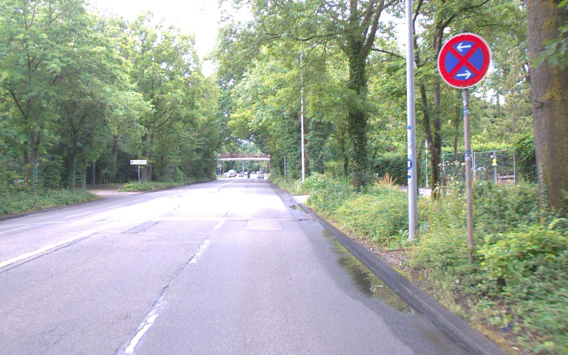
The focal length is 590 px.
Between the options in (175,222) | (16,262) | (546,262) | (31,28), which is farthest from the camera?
(31,28)

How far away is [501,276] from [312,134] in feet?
105

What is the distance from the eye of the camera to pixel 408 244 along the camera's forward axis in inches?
335

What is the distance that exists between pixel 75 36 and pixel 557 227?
28.1 meters

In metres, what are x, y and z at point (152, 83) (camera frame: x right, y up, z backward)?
(-13.18, 8.94, -58.61)

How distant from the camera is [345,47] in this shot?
21.4 meters

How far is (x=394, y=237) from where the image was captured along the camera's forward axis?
10.8 m

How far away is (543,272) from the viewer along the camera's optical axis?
551 cm

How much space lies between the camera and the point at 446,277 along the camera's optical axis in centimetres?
709

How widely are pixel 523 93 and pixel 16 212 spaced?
30.6 m

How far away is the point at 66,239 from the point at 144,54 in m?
48.7

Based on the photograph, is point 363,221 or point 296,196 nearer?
point 363,221

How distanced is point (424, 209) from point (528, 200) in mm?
3015

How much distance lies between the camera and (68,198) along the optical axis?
31789 mm

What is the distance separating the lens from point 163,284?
7.68 m

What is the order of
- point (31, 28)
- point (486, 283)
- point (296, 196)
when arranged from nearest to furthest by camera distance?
point (486, 283) < point (31, 28) < point (296, 196)

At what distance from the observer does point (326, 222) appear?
1677cm

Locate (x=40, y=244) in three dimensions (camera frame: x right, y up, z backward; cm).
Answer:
(-499, -131, -1197)

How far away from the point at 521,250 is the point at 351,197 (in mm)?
10316

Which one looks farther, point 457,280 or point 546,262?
point 457,280

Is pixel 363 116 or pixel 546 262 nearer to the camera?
pixel 546 262

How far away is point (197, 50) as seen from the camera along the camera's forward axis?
6264 centimetres

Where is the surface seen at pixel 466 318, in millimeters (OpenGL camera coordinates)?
(1781, -1310, -5769)
